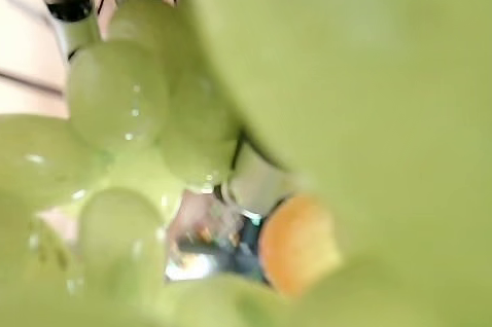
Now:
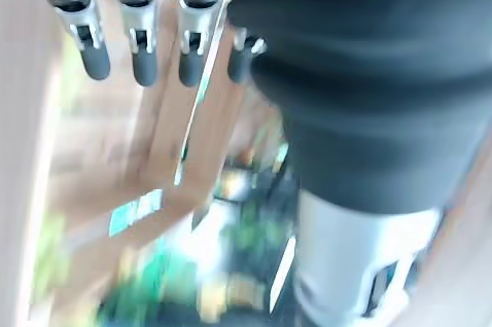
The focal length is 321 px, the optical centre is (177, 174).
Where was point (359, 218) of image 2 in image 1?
moved
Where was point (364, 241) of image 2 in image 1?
moved
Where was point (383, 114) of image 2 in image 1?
moved
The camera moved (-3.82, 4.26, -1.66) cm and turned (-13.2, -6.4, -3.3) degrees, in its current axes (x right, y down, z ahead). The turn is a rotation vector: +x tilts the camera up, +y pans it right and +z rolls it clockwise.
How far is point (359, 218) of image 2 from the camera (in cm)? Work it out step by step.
In image 1: it moved, so can't triangulate
Depth by eye ≈ 7.2 cm
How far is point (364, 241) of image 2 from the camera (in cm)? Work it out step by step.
In image 1: it moved, so can't triangulate
Depth by eye ≈ 7.5 cm
